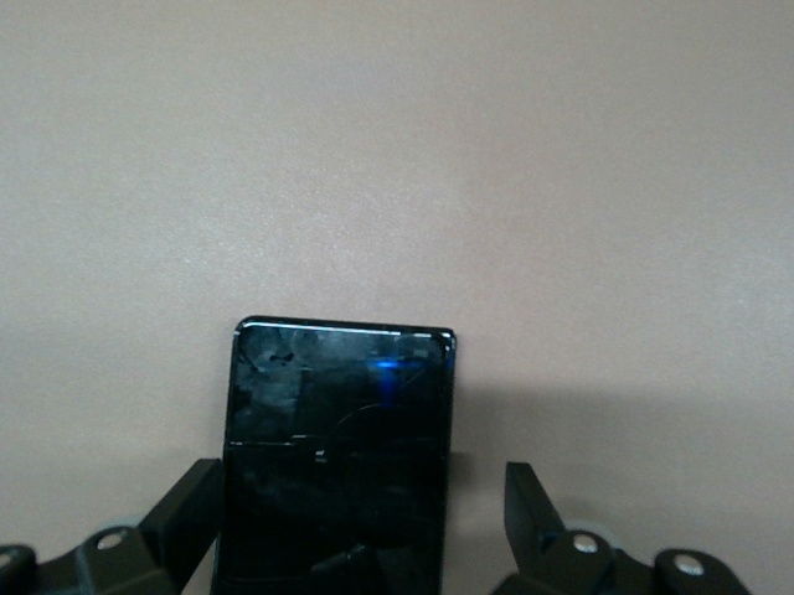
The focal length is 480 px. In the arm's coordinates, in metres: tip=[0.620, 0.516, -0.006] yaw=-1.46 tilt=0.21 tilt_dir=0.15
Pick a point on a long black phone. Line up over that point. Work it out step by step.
Long black phone: pixel (334, 459)
Spot straight below the gripper: (368, 474)
Error right in the picture ≈ -0.010 m
Error up in the picture ≈ 0.008 m
Picture right, in the arm's axes = (cos(yaw), sin(yaw)) = (cos(-1.46), sin(-1.46)) = (0.111, -0.994)
Picture up, in the arm's axes = (-sin(yaw), cos(yaw)) = (0.994, 0.111)
Move = error right · picture right + error up · picture up = -0.010 · (0.111, -0.994) + 0.008 · (0.994, 0.111) = (0.007, 0.011) m
New position = tip + move = (0.620, 0.516) + (0.007, 0.011) = (0.627, 0.527) m
Length of the move = √(0.007² + 0.011²) = 0.013 m
Lined up to begin with (within 0.02 m)? 0.013 < 0.02, so yes
